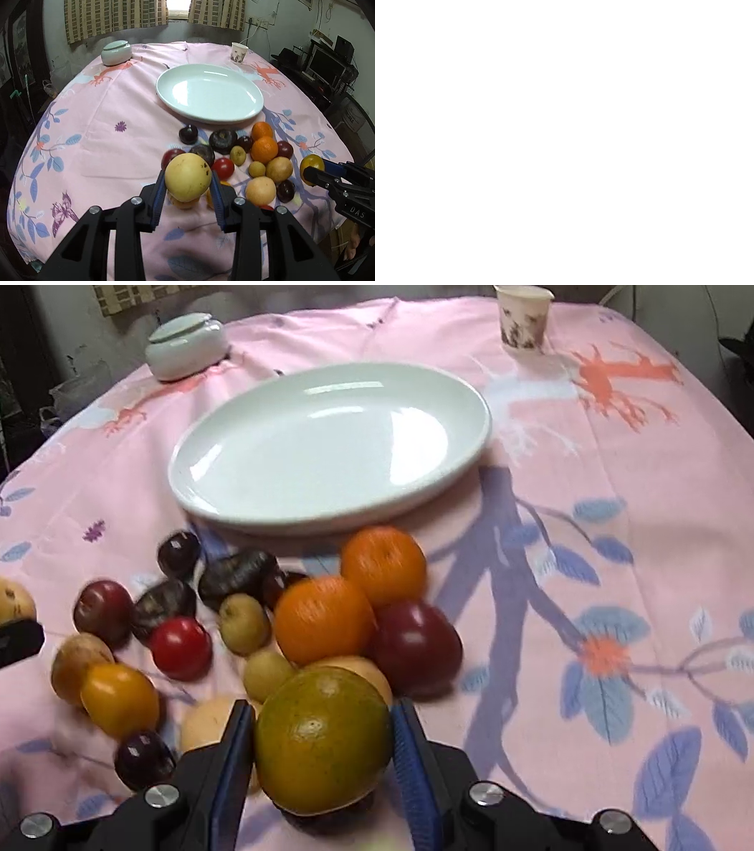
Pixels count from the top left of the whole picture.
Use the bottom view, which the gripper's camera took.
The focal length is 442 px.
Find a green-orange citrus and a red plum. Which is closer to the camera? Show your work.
Green-orange citrus: at (323, 739), depth ≈ 10.5 cm
Red plum: at (415, 645), depth ≈ 17.8 cm
Comparison: 10.5 < 17.8
Answer: green-orange citrus
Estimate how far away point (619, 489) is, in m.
0.248
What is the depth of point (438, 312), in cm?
58.0
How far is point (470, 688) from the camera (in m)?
0.192
